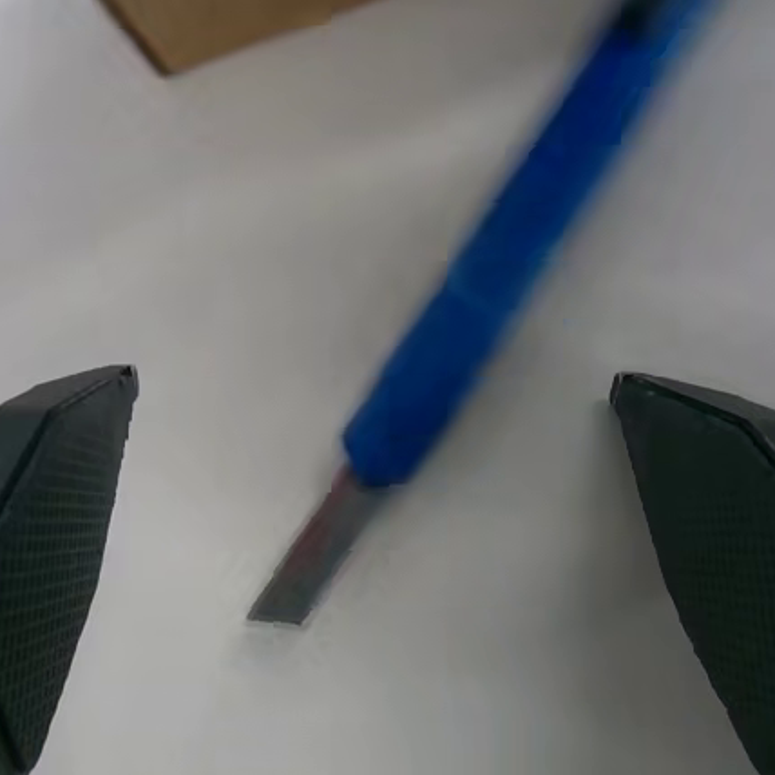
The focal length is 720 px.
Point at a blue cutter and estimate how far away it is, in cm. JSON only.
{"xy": [430, 375], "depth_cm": 10.6}
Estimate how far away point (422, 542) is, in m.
0.097
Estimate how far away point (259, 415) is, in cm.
11.3
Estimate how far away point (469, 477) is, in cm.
9.9
